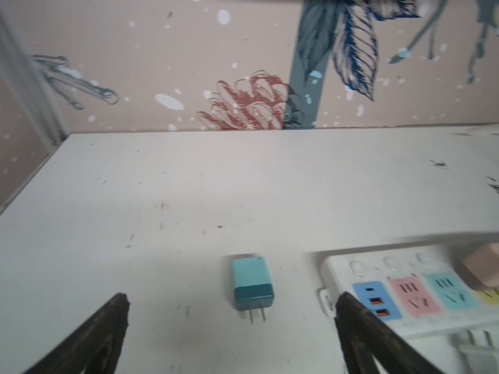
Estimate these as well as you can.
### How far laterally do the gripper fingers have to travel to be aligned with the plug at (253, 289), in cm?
2.6 cm right, more or less.

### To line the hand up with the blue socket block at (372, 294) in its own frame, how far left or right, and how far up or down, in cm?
Go 14.7 cm right and 10.4 cm down.

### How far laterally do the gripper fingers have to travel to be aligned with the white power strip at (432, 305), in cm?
20.2 cm right, more or less.

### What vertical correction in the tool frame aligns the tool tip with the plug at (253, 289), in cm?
It's 10.3 cm down in the gripper's frame.

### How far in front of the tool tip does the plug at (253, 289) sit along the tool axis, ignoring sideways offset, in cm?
Approximately 8.7 cm.

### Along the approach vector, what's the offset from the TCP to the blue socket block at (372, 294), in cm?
About 8.1 cm along the axis.

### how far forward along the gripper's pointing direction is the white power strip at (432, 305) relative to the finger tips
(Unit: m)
0.071 m.

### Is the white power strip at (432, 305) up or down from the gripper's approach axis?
Move down.

